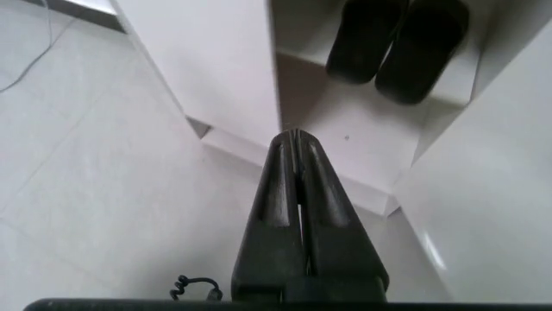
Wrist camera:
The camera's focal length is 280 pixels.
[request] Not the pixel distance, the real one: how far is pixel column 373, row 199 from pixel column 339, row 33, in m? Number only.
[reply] 0.446
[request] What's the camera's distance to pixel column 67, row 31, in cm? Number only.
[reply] 115.7
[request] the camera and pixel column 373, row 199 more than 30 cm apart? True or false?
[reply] true
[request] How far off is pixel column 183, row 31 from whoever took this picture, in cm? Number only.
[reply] 45.5
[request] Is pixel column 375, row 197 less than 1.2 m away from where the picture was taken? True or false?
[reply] true
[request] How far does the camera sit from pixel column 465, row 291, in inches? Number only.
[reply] 18.2
